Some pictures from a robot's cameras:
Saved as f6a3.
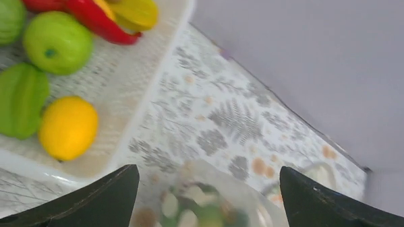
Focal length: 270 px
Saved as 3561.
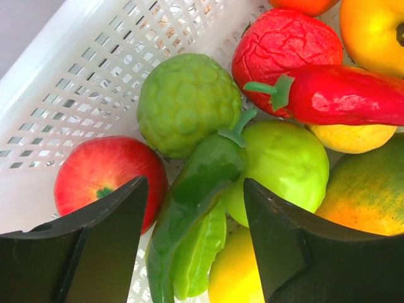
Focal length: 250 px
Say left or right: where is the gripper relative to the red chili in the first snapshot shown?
right
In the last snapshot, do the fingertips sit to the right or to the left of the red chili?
left
